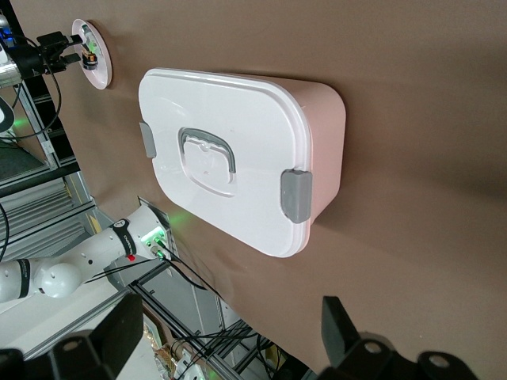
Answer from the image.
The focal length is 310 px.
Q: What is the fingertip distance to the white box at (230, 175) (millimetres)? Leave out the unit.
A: 270
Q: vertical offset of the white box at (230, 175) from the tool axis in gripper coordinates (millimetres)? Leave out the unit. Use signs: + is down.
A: -52
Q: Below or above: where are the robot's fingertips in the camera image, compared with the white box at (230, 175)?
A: below
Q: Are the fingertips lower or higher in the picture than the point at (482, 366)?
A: higher
